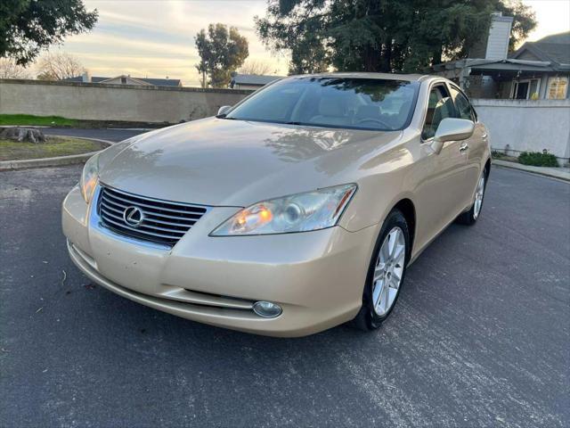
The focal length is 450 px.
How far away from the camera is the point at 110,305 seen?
2.93 metres

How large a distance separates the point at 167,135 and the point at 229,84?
2528 inches

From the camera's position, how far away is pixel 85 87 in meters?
20.7

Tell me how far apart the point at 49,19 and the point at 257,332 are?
58.1 feet

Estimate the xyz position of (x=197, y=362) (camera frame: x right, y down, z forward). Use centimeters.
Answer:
(-47, 79, 242)

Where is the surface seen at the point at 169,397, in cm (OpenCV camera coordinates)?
(-55, 87, 214)

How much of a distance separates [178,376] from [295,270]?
85 centimetres

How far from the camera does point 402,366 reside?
98.7 inches

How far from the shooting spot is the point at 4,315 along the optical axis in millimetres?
2779

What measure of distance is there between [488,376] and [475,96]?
20.9 meters

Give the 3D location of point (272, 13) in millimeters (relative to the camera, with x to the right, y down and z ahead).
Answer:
(-622, -9624, 21828)

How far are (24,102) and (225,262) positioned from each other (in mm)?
21834

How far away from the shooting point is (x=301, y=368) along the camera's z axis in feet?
7.99

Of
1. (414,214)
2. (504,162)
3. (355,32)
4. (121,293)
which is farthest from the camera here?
(355,32)

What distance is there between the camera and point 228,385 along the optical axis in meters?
2.26

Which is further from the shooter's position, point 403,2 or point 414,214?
point 403,2

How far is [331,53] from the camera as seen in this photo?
20516 mm

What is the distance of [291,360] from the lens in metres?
2.51

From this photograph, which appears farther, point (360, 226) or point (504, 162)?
point (504, 162)

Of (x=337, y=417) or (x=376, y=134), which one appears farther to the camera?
(x=376, y=134)

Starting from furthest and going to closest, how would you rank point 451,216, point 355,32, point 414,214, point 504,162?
point 355,32 > point 504,162 > point 451,216 > point 414,214

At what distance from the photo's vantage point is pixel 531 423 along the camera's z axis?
2.13 meters

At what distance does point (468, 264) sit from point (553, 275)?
0.73 metres
